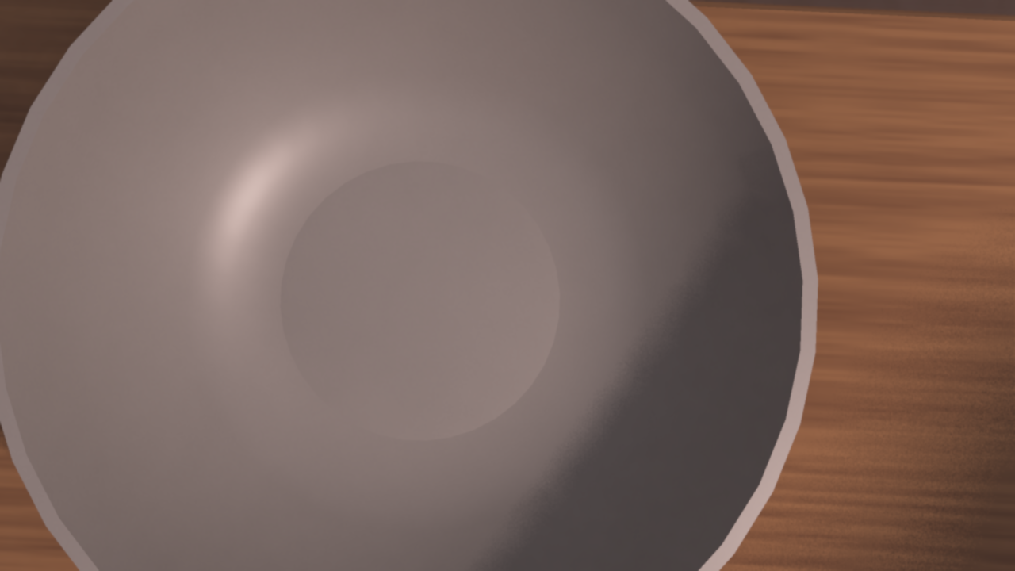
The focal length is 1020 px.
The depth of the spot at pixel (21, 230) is 8.1 in.
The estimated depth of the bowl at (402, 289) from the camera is 9.8 in.
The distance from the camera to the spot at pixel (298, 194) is 9.8 in.
